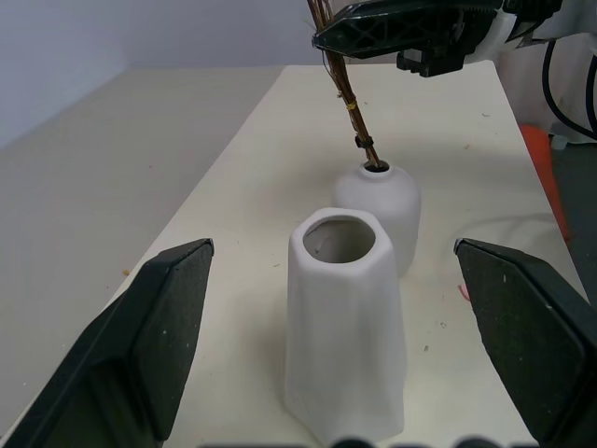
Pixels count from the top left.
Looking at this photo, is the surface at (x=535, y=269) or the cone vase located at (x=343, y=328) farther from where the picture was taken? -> cone vase located at (x=343, y=328)
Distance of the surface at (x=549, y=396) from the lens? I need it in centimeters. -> 6.6
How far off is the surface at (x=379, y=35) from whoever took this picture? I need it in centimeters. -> 19.2
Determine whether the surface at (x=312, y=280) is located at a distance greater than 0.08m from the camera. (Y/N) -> Y
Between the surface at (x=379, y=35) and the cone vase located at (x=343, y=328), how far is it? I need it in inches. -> 5.9
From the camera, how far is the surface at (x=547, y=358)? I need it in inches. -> 2.6
